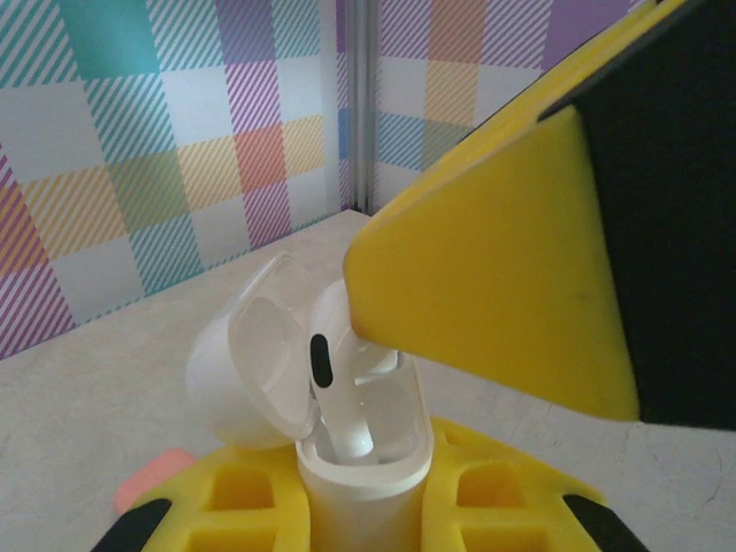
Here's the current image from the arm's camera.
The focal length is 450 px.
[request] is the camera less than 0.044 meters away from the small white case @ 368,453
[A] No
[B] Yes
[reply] A
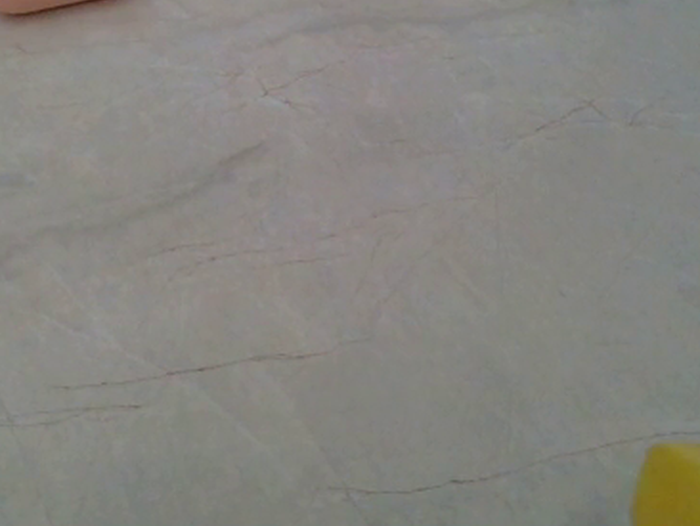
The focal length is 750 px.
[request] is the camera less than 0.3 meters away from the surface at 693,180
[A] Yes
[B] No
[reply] A
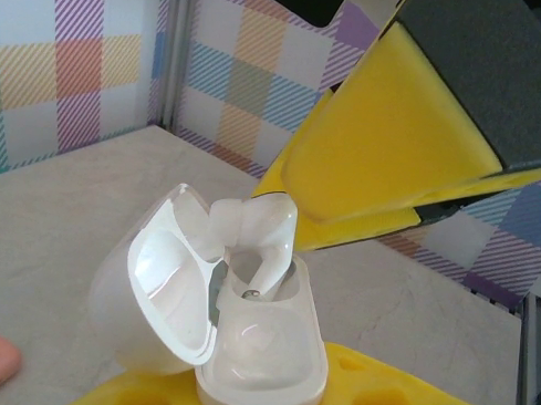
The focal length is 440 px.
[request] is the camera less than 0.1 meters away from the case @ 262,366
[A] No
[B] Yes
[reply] B
